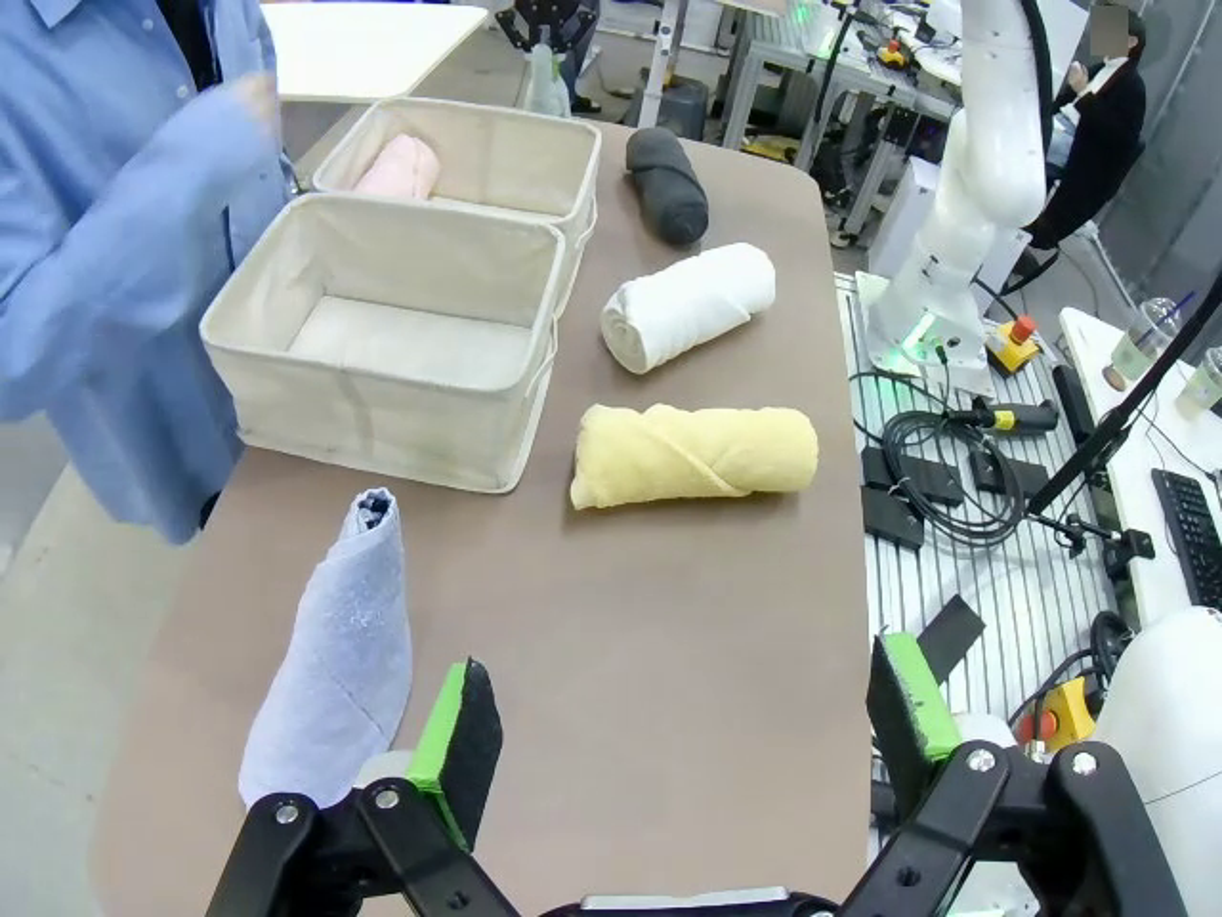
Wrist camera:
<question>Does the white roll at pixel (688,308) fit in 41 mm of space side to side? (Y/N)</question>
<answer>N</answer>
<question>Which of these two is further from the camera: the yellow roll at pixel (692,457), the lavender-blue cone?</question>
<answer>The yellow roll</answer>
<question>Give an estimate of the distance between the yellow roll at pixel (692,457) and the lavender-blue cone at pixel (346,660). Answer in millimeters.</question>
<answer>Roughly 320 mm</answer>
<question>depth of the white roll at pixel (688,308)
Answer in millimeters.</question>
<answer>Roughly 691 mm</answer>
